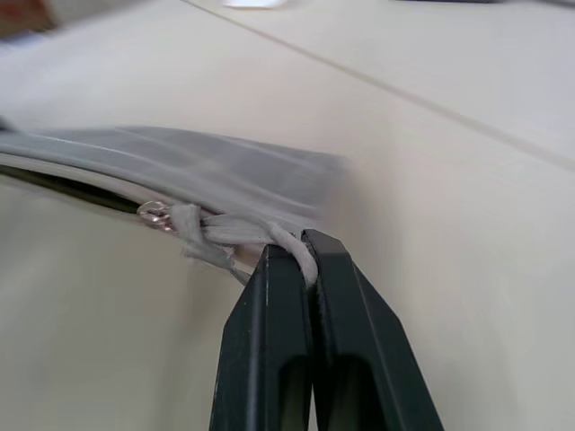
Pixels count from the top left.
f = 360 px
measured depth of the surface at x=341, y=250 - 77 millimeters
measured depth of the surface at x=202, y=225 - 99 millimeters
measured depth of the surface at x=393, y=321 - 63 millimeters
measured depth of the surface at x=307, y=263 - 72 millimeters
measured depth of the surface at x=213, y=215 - 102 millimeters
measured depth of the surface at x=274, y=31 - 423 millimeters
